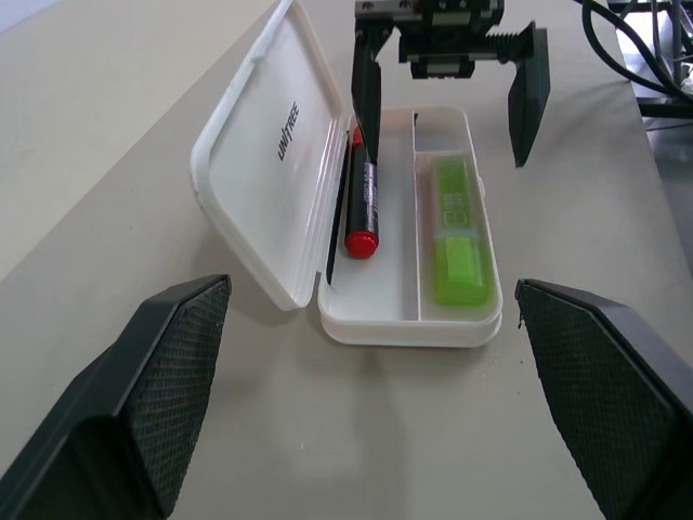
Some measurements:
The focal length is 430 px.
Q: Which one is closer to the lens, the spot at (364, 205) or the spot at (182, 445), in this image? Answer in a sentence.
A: The spot at (364, 205) and the spot at (182, 445) differ in depth, and the closer of them is the spot at (182, 445).
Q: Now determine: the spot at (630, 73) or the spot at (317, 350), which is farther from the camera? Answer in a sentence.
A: Of the spot at (630, 73) and the spot at (317, 350), the more distant from the viewpoint is the spot at (630, 73).
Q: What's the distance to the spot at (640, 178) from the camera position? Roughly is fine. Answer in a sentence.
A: The depth of the spot at (640, 178) is 248 millimeters.
